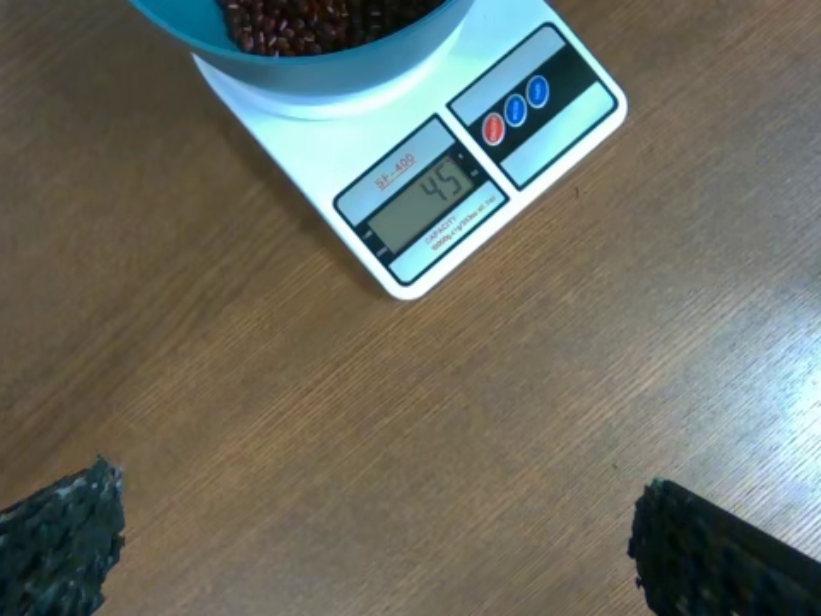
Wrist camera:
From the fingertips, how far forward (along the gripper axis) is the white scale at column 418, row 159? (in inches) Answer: 8.0 in
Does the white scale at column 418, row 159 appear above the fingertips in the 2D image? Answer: yes
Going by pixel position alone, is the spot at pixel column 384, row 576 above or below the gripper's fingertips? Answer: below
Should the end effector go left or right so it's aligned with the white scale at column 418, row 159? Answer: right
